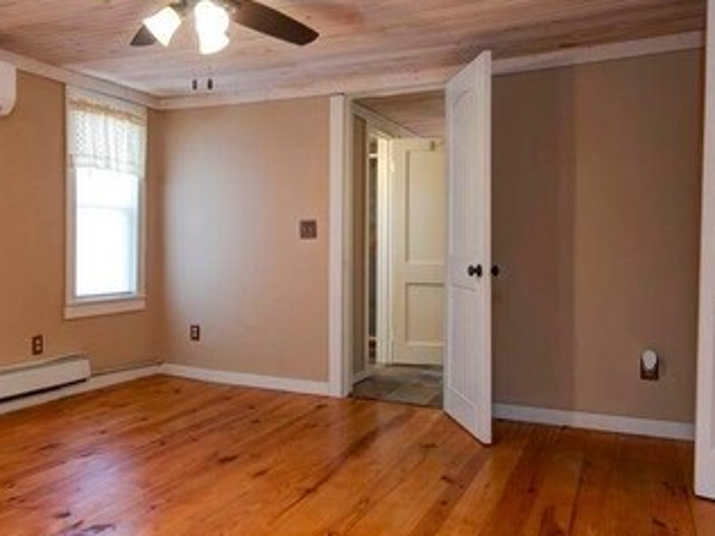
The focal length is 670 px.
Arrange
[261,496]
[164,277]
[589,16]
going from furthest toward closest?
[164,277] → [589,16] → [261,496]

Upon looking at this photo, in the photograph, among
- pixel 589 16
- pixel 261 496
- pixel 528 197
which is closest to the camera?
pixel 261 496

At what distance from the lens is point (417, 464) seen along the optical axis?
126 inches

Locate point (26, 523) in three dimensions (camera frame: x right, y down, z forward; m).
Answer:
(-1.21, 0.93, 2.34)

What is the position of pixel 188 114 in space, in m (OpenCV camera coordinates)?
(-1.28, -1.16, 4.85)

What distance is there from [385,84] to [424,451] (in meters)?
2.31

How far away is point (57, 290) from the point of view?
4.08 metres

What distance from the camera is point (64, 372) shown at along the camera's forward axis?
4.02 meters

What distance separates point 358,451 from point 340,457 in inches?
5.8

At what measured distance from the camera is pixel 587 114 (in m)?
3.92

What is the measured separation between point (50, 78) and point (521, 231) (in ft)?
9.97

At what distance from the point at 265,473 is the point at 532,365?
1.85 meters

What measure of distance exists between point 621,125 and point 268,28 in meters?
2.25

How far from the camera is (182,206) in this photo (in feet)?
16.1

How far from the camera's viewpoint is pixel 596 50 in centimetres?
386

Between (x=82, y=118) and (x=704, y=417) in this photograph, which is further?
(x=82, y=118)

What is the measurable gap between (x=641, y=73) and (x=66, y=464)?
3.56 metres

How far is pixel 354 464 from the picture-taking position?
10.4 feet

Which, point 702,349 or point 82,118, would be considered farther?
point 82,118

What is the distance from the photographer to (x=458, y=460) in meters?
3.31

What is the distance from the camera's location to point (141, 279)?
4816 millimetres

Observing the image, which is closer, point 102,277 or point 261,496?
point 261,496

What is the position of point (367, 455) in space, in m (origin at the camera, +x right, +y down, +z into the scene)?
(0.03, 0.90, 3.32)
